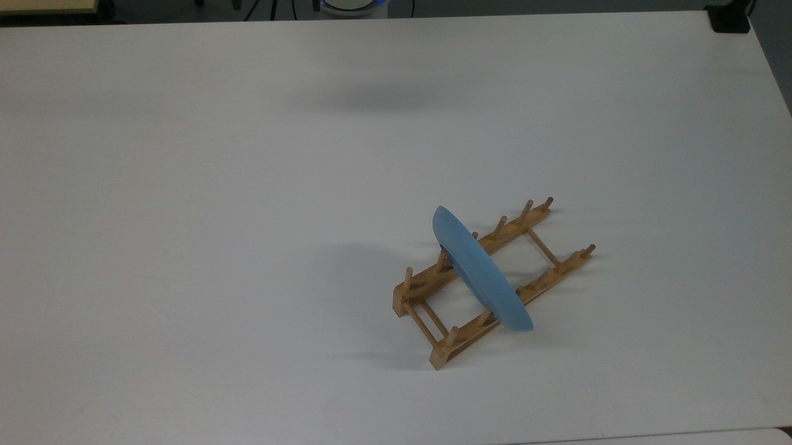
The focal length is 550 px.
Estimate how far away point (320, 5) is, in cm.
64.0
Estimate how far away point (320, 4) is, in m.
0.64
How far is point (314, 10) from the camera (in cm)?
64.1
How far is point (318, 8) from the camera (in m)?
0.64
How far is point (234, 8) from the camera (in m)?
0.64
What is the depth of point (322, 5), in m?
0.64
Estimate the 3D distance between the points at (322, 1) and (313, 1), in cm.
1.1
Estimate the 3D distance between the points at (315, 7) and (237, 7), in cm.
9.1
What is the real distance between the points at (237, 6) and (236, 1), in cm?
0.9
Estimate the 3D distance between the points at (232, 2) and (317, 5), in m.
0.10
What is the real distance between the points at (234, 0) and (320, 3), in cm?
9.8
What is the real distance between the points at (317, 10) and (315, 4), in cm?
0.9
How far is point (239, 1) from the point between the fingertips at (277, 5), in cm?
4.3
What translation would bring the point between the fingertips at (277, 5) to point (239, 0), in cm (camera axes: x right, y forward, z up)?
-4.3, -0.4, 0.4
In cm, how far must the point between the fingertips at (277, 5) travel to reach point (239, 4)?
4.4
